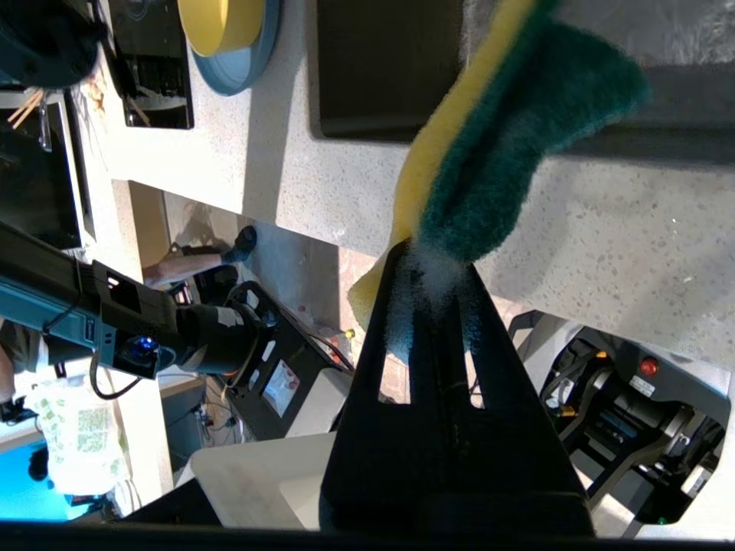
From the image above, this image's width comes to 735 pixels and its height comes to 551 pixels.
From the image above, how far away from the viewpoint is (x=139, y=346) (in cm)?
53.0

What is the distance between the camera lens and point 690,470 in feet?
3.081

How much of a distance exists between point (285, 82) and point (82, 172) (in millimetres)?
995

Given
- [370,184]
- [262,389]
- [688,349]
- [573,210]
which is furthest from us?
[262,389]

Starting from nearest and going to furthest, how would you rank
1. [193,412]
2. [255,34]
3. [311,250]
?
[255,34] → [311,250] → [193,412]

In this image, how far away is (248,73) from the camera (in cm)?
52.2

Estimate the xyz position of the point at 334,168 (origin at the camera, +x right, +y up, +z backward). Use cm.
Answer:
(-3.0, 10.0, -46.7)

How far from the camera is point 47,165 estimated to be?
1217 mm

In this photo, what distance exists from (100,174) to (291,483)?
3.529 ft

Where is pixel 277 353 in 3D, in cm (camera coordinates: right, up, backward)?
(-11.5, -10.1, -63.4)

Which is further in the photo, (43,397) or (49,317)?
(43,397)

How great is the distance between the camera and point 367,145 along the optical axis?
0.424 meters

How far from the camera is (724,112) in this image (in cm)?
38.6

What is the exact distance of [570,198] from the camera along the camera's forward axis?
0.957 feet

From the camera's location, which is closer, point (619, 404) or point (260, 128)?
point (260, 128)

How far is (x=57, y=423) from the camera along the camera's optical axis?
144.3 centimetres

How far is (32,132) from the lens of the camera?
3.772 feet

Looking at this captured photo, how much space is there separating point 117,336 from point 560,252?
0.433m

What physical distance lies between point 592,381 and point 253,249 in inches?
77.26

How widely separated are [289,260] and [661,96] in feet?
6.627

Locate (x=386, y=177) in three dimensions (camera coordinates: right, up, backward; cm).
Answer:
(1.6, 8.1, -41.2)

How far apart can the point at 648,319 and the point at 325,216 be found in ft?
1.020

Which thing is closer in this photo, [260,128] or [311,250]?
[260,128]
